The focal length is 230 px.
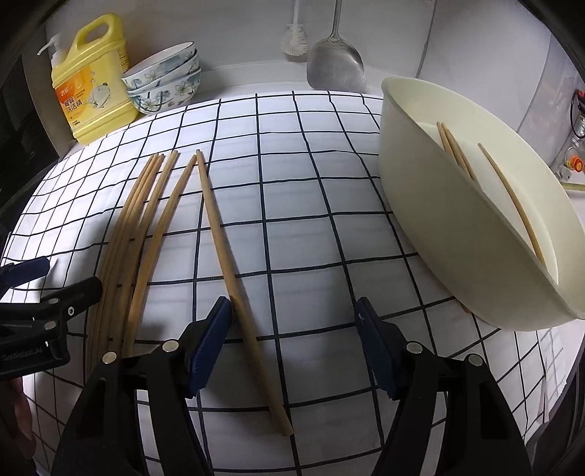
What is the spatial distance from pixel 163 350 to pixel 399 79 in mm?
269

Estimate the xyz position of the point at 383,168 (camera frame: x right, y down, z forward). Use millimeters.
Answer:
(70, -63, 157)

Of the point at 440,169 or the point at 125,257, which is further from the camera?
the point at 125,257

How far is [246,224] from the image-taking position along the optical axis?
0.152 meters

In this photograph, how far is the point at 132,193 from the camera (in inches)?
6.46

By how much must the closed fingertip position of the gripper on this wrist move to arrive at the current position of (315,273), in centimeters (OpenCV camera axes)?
(1.2, -2.2, 0.6)

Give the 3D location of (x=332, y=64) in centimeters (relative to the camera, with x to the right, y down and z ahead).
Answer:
(5.7, -26.8, 24.1)

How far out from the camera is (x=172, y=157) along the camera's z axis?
18.7cm

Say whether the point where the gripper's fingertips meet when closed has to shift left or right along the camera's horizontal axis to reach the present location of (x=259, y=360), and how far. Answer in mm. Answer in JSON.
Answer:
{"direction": "left", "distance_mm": 19}

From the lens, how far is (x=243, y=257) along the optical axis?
139 mm

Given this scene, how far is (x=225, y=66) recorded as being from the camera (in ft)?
0.912

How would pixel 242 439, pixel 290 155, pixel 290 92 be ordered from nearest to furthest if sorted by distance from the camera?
pixel 242 439, pixel 290 155, pixel 290 92

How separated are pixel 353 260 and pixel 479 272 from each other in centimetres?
8.0

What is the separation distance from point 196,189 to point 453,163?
178mm

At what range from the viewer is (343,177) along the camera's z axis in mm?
181

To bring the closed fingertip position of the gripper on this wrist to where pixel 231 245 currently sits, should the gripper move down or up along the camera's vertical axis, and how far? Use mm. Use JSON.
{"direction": "up", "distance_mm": 39}

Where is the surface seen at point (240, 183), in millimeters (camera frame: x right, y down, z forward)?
(-43, -53, 173)

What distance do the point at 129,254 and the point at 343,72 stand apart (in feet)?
1.146

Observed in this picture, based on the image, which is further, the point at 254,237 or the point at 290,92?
the point at 290,92

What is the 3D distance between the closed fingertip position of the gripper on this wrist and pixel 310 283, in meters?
0.019

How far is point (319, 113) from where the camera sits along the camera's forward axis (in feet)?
0.754

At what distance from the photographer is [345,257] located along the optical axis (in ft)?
0.466

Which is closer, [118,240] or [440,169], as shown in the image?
[440,169]

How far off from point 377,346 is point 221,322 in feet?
0.232

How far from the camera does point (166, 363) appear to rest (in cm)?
6.2

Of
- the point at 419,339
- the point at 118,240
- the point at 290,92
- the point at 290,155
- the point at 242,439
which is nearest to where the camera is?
the point at 242,439

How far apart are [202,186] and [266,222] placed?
0.222ft
